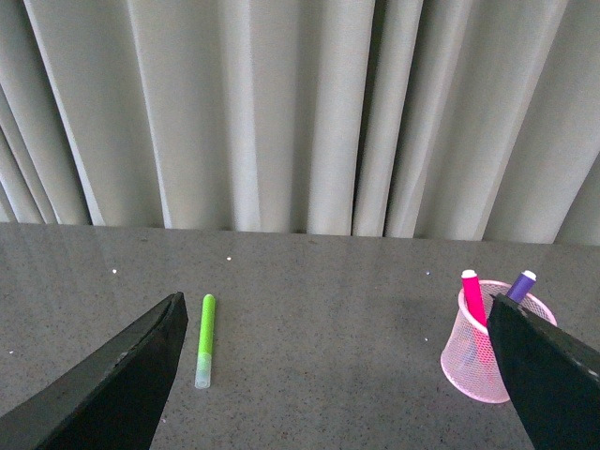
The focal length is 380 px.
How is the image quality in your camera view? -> Mostly clear and evenly lit
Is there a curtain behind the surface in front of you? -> Yes, a curtain hangs behind the surface.
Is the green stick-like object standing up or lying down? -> It is lying down flat on the dark surface.
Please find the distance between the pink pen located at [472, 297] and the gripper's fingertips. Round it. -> ~12 inches.
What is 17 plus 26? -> 17 plus 26 is 43.
